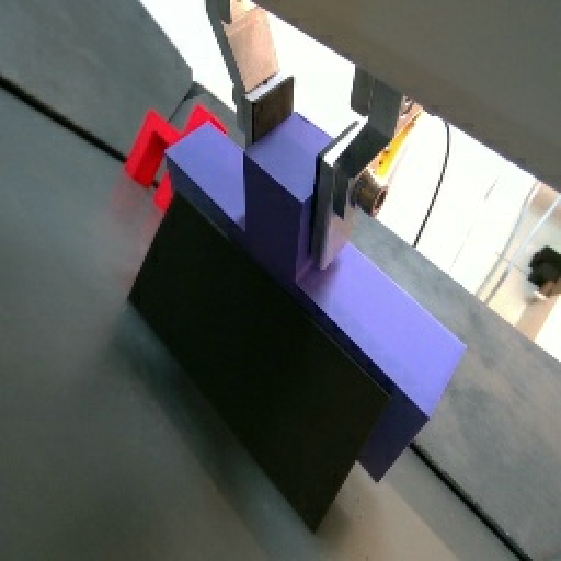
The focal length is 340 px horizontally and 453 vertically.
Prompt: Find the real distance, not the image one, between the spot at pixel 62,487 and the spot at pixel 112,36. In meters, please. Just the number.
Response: 0.496

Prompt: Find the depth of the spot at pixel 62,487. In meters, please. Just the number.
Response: 0.078

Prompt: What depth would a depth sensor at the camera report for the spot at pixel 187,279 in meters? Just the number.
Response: 0.160

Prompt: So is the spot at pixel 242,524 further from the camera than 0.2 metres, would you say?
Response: Nope.

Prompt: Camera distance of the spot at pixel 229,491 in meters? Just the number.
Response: 0.114

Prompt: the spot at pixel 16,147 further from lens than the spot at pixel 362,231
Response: Nope.

